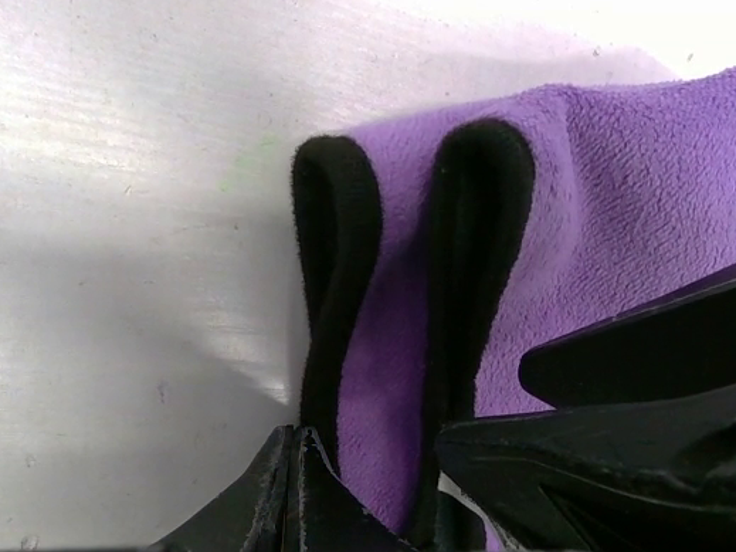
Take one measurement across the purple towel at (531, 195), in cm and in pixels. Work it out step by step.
Physical span ≈ 12.2 cm
Edges: (303, 381), (668, 84)
Span in the image = √((668 - 303)² + (381 - 84)²) = 471 px
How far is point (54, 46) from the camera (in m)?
0.11
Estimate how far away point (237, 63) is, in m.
0.12
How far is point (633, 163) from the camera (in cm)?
14.3
